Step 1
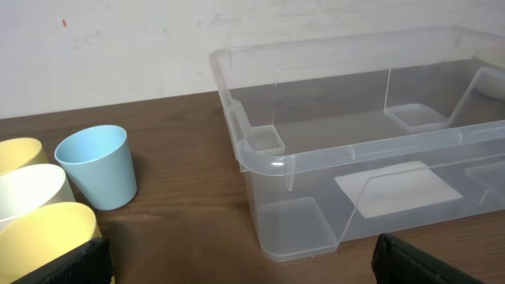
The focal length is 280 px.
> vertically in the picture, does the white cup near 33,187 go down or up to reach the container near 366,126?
up
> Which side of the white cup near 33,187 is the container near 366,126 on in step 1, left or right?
right
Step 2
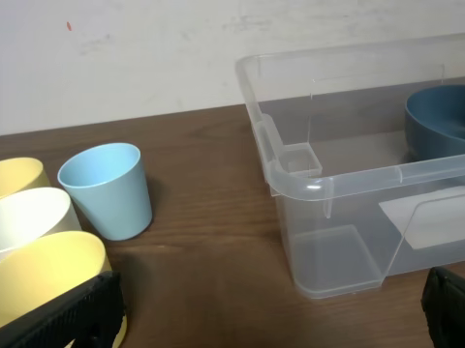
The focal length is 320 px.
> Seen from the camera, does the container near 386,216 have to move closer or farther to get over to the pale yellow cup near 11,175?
farther
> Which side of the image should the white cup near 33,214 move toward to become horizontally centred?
right
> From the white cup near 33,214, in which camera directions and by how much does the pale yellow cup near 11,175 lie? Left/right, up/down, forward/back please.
2.0in to the left, 1.4in up and 1.5in forward
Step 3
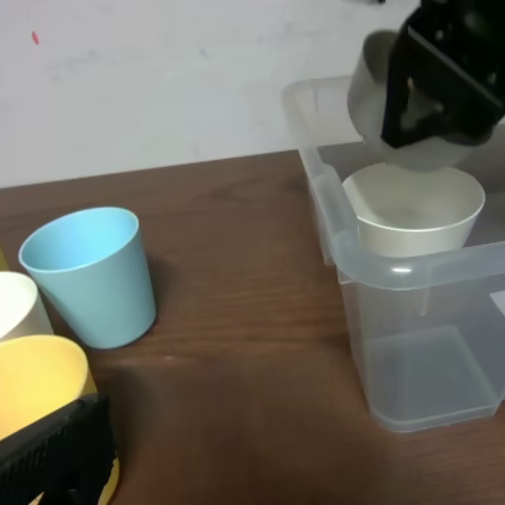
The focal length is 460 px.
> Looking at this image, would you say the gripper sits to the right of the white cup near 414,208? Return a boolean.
false
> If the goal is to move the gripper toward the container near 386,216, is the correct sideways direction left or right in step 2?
right
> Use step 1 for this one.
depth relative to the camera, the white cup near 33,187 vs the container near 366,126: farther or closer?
closer
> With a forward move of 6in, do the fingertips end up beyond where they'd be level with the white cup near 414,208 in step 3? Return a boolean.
false
